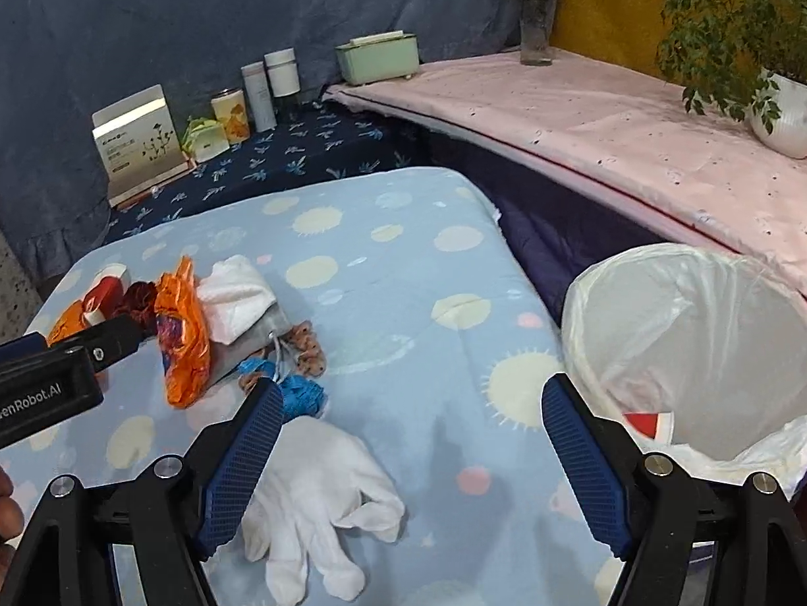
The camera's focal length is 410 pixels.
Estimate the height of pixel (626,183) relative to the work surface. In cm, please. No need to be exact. 3 centimeters.
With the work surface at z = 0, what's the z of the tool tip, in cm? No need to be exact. 12 centimeters.
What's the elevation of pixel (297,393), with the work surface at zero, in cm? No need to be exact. 2 centimeters.
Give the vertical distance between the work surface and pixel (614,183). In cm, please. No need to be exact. 3 centimeters.
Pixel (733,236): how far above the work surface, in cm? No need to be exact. 3 centimeters.
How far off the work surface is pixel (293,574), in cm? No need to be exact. 0 centimeters.
